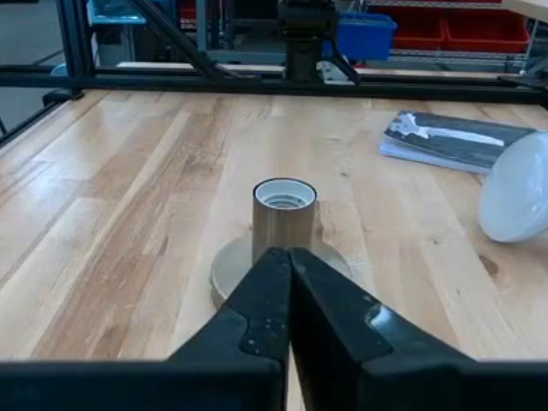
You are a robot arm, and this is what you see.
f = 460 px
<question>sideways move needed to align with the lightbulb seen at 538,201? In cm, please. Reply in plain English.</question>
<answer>Lining my fingers up with the lightbulb seen at 538,201 takes a sideways move of 20.5cm to the right.</answer>
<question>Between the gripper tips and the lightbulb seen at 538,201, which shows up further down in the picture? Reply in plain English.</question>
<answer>In the picture, the gripper tips appear further down.</answer>
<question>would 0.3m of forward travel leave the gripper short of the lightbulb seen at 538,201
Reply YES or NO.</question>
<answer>NO.</answer>
